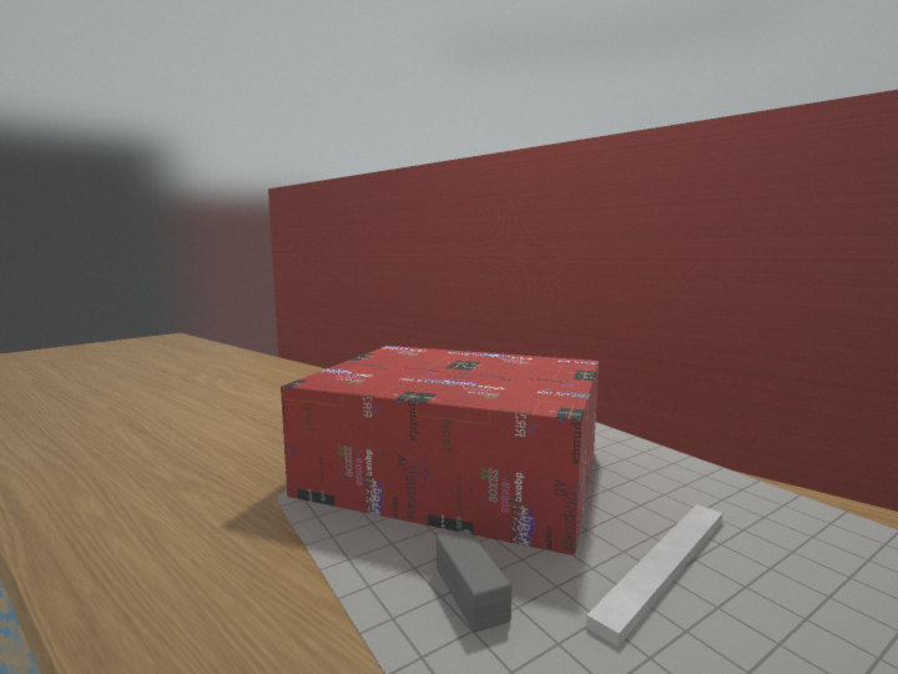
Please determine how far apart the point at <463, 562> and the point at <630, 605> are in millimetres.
Roughly 104 millimetres
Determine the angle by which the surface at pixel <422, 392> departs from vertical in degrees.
Roughly 90°
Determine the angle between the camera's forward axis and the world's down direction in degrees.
Roughly 80°
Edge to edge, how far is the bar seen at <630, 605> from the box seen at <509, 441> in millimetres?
Roughly 41 millimetres
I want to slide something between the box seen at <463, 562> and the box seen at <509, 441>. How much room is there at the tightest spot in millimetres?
Roughly 32 millimetres
